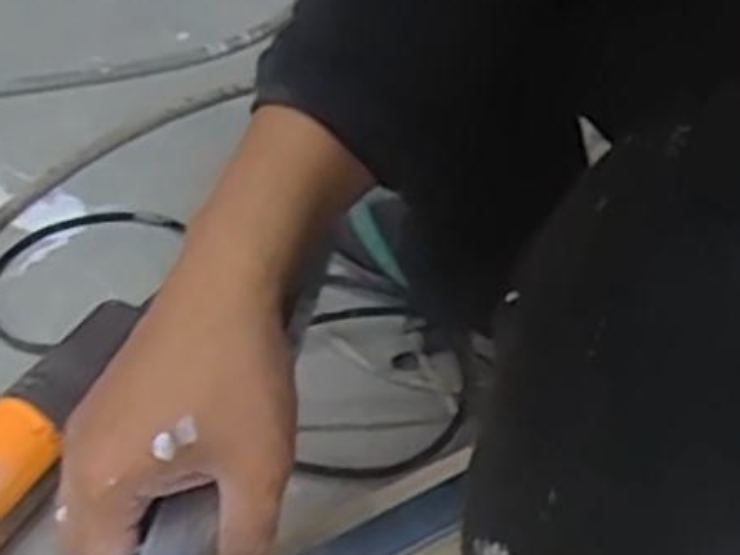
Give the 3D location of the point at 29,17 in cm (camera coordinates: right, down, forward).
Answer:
(-38.1, -29.0, 118.9)

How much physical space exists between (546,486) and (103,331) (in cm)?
57.2

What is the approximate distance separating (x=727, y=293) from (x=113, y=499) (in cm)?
31.4

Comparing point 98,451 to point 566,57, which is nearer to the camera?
point 98,451

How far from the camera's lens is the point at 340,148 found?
0.426 meters

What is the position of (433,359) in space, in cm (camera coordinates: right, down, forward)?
(4.4, 5.7, 76.2)

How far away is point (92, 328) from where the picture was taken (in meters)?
0.695

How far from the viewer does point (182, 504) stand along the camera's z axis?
1.392 feet

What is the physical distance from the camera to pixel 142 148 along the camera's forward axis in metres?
0.921

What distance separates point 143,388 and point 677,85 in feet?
0.860

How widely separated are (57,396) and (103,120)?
349 millimetres

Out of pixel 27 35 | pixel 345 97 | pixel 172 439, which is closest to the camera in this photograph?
pixel 172 439

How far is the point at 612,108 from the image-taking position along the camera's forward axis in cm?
48.2

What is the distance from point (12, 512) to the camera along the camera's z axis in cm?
62.2

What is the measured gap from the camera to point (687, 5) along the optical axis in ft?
1.548

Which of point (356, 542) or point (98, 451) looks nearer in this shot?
point (98, 451)

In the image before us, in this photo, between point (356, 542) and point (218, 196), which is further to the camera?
point (356, 542)

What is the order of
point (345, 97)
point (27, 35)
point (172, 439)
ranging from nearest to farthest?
1. point (172, 439)
2. point (345, 97)
3. point (27, 35)

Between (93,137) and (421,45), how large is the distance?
0.518 metres

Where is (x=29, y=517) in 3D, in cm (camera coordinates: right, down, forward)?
(-19.8, 13.9, 63.6)

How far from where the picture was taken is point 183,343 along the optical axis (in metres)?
0.410

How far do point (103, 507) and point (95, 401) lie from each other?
0.041m

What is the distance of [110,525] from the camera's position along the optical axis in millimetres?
408
